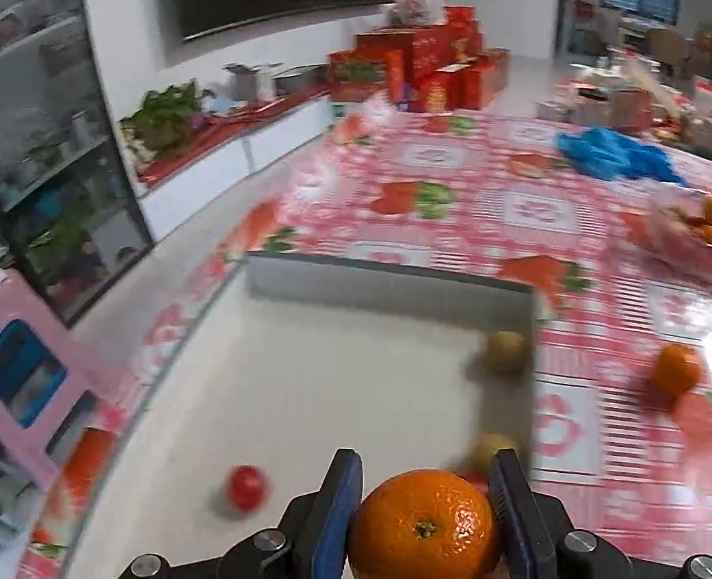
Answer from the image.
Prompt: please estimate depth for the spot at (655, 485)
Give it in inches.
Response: It's roughly 6.6 in from the lens.

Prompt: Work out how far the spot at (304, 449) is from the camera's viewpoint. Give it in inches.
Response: About 8.7 in.

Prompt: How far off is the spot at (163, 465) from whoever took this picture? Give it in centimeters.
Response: It's roughly 21.9 cm from the lens.

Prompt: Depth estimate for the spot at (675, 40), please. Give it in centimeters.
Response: Around 321.3 cm.

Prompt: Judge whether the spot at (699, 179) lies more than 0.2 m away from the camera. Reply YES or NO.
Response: YES

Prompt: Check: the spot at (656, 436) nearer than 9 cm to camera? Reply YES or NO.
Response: NO

